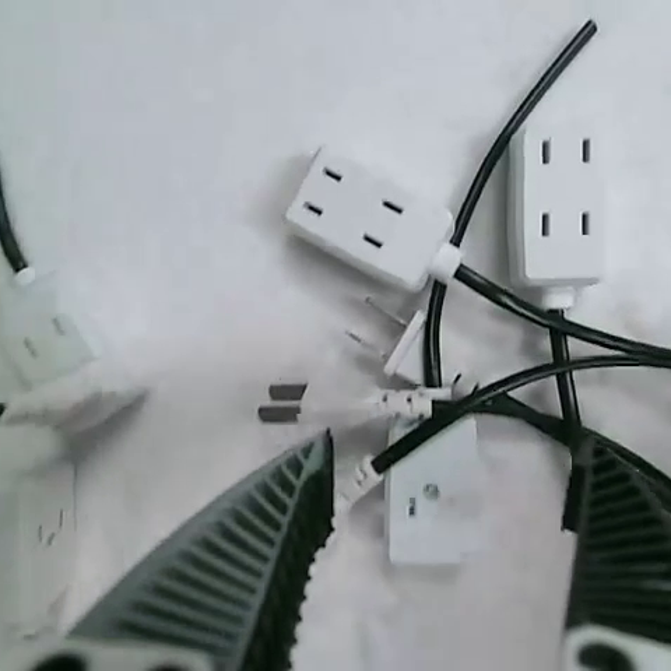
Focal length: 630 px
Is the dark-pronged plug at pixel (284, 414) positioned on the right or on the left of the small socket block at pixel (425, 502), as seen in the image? left
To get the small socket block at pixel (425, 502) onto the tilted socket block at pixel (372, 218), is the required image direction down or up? up
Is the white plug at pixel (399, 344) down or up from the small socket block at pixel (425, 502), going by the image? up
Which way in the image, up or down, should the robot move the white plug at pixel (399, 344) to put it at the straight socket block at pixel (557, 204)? up
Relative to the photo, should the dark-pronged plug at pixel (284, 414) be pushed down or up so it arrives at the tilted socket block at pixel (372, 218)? up
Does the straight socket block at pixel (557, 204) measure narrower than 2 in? yes
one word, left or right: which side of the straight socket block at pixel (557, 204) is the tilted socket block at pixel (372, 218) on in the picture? left
